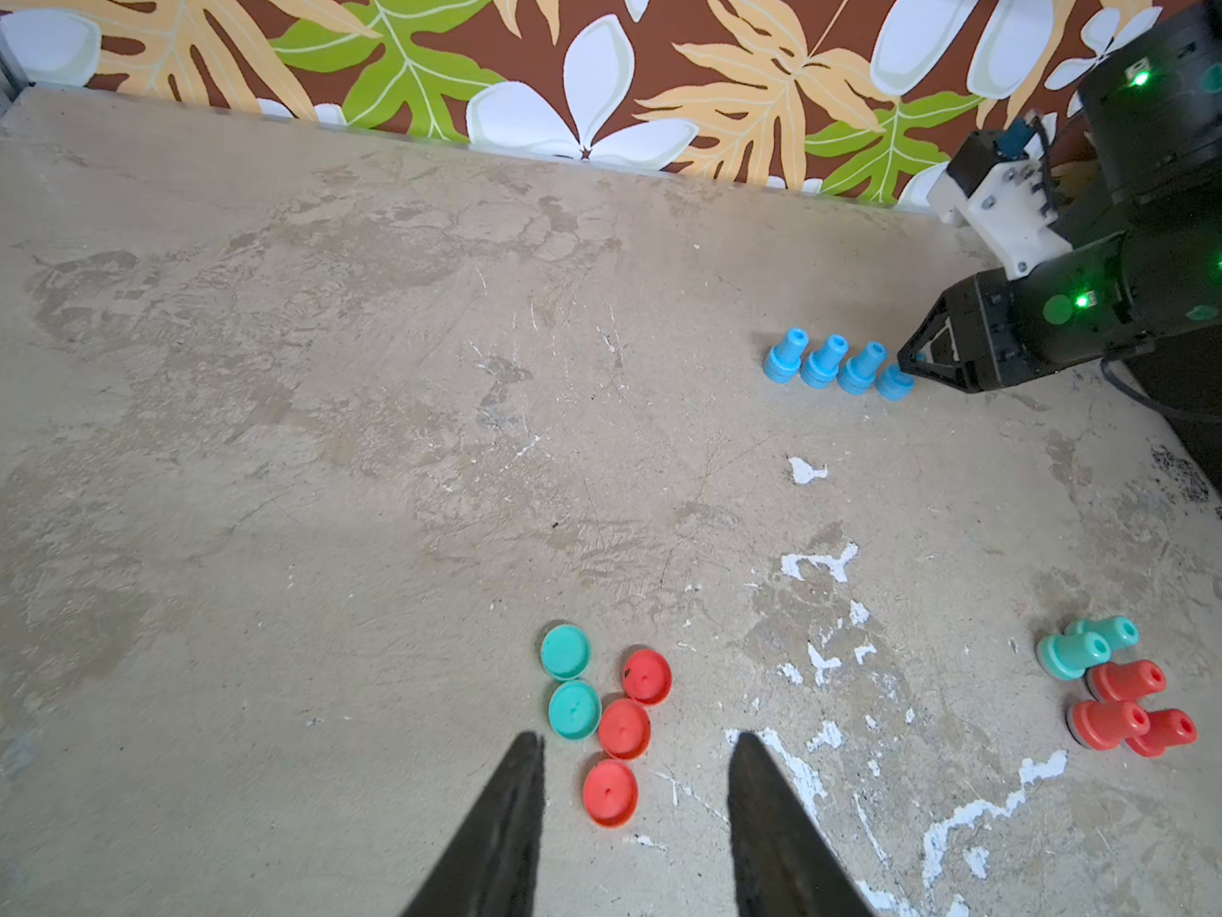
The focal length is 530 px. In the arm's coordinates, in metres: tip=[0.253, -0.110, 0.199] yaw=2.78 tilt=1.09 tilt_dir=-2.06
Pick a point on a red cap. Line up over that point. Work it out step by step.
Red cap: pixel (609, 793)
Going straight down, the gripper lands at: (545, 820)
Offset right in the picture: about 0.029 m
Offset up in the picture: about 0.010 m
Picture right, in the arm's axes = (cos(yaw), sin(yaw)) = (cos(2.78), sin(2.78)) = (-0.935, 0.354)
Picture up, in the arm's axes = (-sin(yaw), cos(yaw)) = (-0.354, -0.935)
Move = offset right * picture right + offset up * picture up = 0.029 * (-0.935, 0.354) + 0.010 * (-0.354, -0.935) = (-0.031, 0.001) m
Target = tip + move = (0.253, -0.110) + (-0.031, 0.001) = (0.222, -0.109) m
Distance to move = sqrt((-0.031)^2 + 0.001^2) = 0.031 m
Lined up already (within 0.02 m)? 0.031 >= 0.02, so no
